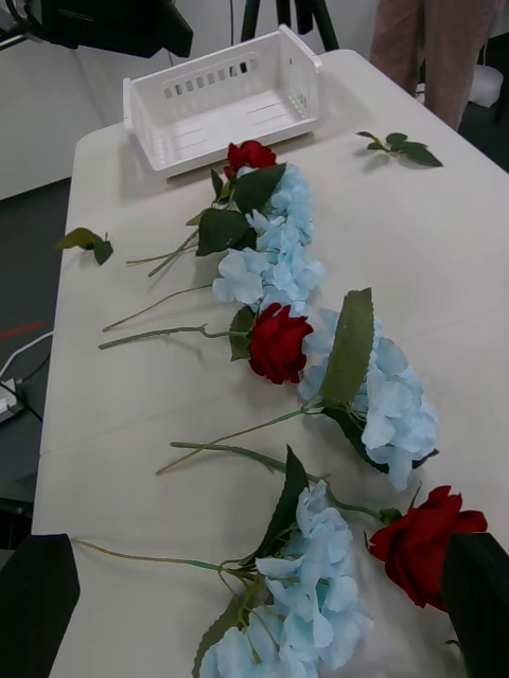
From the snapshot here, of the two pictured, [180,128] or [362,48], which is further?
[362,48]

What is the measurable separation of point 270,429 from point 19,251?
88.03 inches

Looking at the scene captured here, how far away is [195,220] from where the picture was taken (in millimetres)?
718

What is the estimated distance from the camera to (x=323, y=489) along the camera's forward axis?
0.383 meters

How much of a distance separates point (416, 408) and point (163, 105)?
0.894 metres

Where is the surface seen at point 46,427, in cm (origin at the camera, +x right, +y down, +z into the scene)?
(-25.6, 11.0, 52.2)

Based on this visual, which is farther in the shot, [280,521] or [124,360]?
[124,360]

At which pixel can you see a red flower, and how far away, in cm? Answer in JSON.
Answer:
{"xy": [425, 547], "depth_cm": 30.3}

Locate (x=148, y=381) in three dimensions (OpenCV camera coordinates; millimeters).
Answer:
(-127, 53, 530)

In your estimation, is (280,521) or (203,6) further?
(203,6)

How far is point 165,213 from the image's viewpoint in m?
0.753

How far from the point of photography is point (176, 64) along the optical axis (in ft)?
7.144

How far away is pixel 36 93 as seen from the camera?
215.6 cm

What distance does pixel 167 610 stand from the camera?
1.212 feet

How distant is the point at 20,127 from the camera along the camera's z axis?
7.445 feet

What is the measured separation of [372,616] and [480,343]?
11.79 inches

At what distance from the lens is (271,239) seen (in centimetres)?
53.2

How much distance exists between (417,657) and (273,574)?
0.132m
